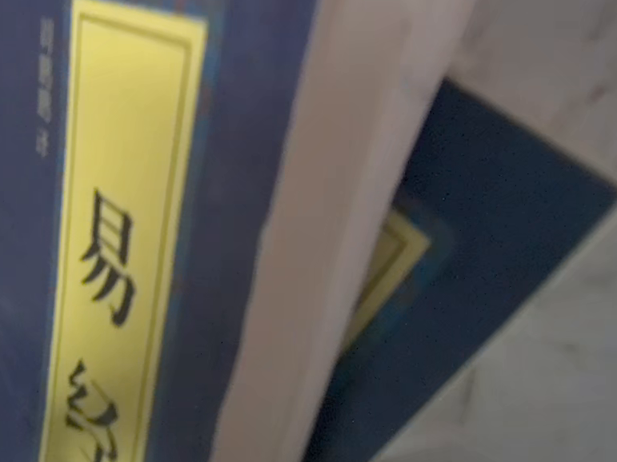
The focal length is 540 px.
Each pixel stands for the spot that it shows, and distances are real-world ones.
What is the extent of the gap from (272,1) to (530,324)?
2.07 inches

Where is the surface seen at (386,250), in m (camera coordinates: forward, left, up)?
(0.086, -0.010, -0.003)

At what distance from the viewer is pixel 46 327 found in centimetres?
9.2

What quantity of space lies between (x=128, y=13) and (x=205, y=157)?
2.3 centimetres

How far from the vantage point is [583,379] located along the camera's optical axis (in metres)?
0.083

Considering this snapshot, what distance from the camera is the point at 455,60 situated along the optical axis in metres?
0.084

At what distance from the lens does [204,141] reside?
2.74 inches

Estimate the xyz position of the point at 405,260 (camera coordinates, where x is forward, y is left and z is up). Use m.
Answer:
(0.085, -0.012, -0.004)

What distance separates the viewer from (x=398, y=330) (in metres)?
0.087

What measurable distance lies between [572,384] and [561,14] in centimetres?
4.4

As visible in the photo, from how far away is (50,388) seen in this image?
0.093 metres

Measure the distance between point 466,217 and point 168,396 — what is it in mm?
48

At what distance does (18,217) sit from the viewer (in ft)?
0.309

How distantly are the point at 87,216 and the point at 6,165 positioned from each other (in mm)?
28

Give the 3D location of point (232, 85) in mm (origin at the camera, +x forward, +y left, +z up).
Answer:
(67, 10, 17)

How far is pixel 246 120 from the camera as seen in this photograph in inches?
2.62

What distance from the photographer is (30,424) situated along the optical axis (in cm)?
9.7
